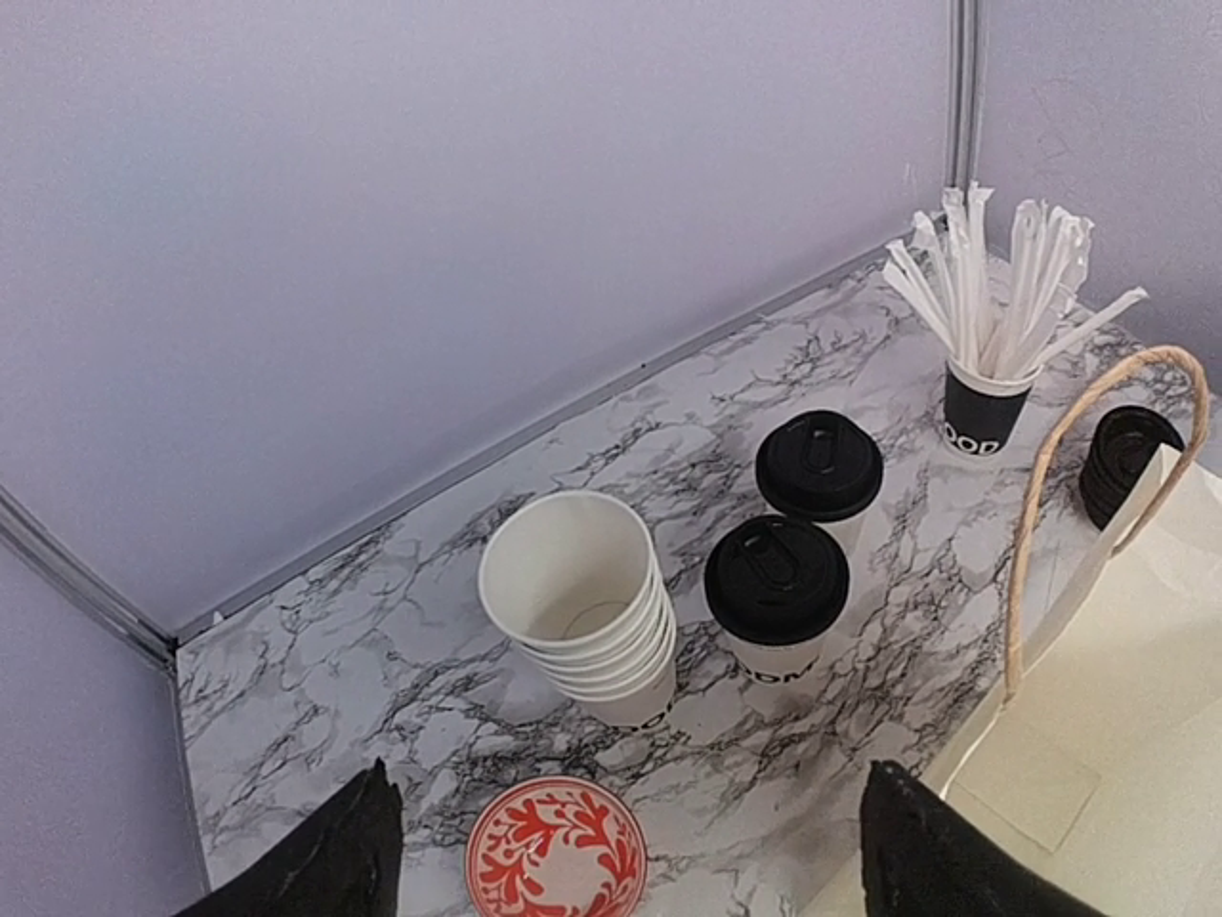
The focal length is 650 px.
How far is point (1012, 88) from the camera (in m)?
0.629
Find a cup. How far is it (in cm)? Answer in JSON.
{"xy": [982, 409], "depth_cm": 47.6}
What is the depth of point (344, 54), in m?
0.387
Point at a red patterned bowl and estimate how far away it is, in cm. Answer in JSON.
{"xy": [558, 845], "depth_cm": 38.3}
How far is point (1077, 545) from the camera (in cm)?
45.2
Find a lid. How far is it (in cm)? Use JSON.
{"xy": [778, 572], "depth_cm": 37.2}
